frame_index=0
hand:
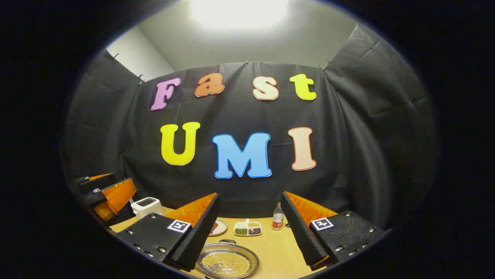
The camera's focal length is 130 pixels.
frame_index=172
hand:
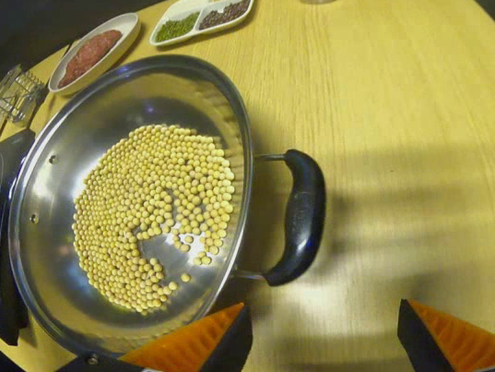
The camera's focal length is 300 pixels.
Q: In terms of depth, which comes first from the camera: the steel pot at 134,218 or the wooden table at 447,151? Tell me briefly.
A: The wooden table, I think.
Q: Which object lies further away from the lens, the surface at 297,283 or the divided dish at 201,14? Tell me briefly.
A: The divided dish at 201,14, I'd say.
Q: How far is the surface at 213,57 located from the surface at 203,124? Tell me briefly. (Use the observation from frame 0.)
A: Approximately 234.0 cm.
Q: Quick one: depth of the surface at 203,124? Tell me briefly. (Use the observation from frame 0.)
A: It's 73.3 cm away.
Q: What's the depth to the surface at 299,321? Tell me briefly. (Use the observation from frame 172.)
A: Roughly 18.2 cm.
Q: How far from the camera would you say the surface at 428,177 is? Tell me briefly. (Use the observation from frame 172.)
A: Estimated at 19.3 cm.
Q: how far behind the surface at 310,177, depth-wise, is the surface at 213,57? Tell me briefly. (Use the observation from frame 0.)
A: by 129.3 cm
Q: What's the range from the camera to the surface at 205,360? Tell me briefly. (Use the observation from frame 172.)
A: 9.4 cm from the camera.
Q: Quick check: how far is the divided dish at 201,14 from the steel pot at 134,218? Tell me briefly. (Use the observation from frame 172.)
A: Estimated: 33.7 cm.
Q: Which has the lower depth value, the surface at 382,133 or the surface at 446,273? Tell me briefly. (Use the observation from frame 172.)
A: The surface at 446,273, by the look of it.
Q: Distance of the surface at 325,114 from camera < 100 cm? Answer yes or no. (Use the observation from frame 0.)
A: Yes
